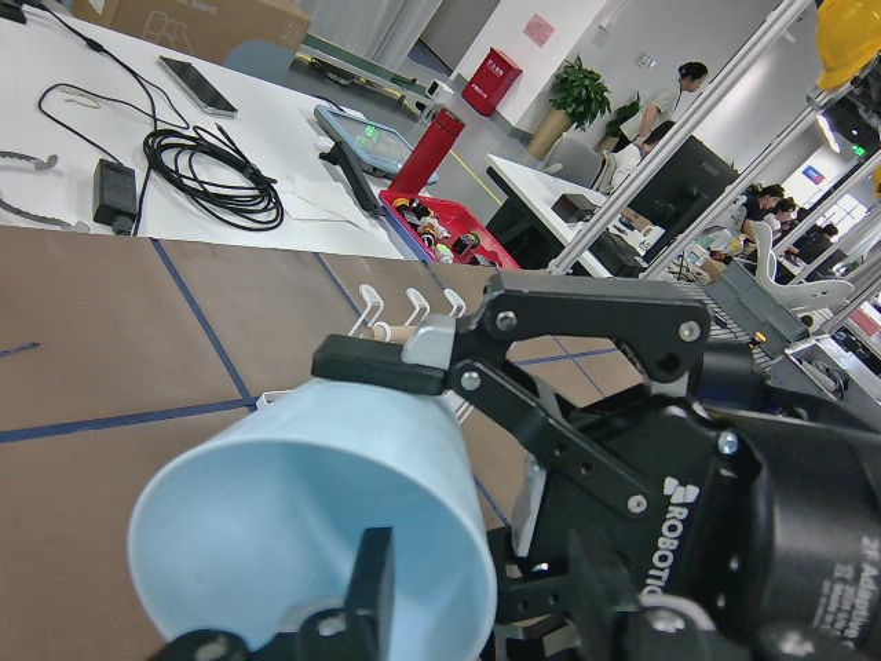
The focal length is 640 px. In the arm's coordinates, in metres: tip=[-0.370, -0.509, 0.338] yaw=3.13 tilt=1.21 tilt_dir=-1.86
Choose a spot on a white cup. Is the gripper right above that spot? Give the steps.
White cup: pixel (245, 529)
Spot straight below the gripper: (466, 586)
Error right in the image ≈ -0.051 m
Error up in the image ≈ 0.016 m
Image right, in the arm's axes = (cos(yaw), sin(yaw)) = (cos(3.13), sin(3.13)) = (-1.000, 0.012)
Image up, in the arm's axes = (-sin(yaw), cos(yaw)) = (-0.012, -1.000)
Move = error right × image right + error up × image up = -0.051 × (-1.000, 0.012) + 0.016 × (-0.012, -1.000) = (0.051, -0.017) m
Target = tip + move = (-0.370, -0.509) + (0.051, -0.017) = (-0.319, -0.526) m
Distance to move = √(0.051² + (-0.017)²) = 0.054 m
Lined up (within 0.02 m)? 0.054 ≥ 0.02, so no
